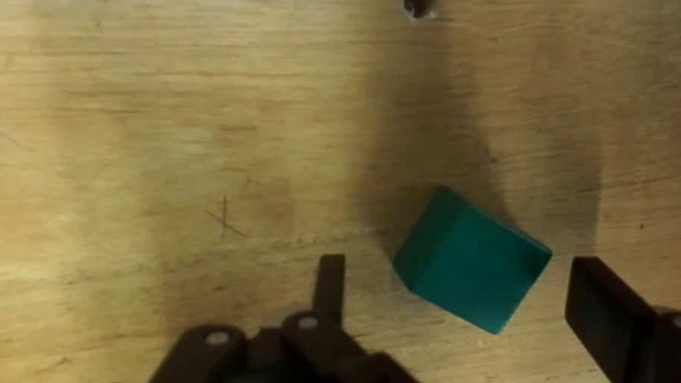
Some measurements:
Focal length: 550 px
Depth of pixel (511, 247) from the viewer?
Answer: 0.157 meters
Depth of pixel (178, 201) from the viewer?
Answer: 0.166 meters
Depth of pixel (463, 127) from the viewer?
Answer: 0.172 meters
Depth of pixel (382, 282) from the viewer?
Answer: 0.181 meters
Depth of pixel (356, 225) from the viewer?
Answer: 0.175 meters
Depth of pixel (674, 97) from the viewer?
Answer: 0.179 meters
